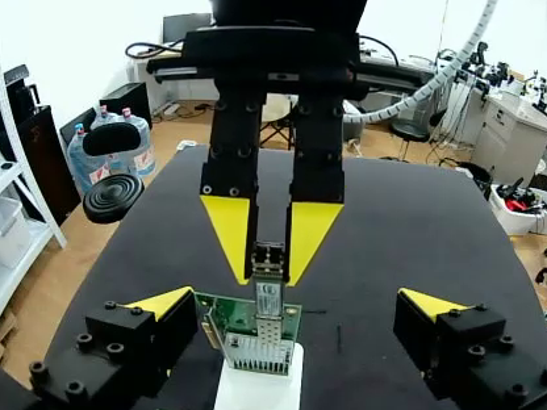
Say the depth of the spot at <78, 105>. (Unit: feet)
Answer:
5.7
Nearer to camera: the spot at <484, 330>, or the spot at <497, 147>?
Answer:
spot at <484, 330>
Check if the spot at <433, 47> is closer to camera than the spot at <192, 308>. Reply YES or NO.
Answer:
NO.
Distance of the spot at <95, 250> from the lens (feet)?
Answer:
4.4
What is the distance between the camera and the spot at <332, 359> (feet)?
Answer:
0.9
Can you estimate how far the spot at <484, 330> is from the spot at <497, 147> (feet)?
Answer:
6.5
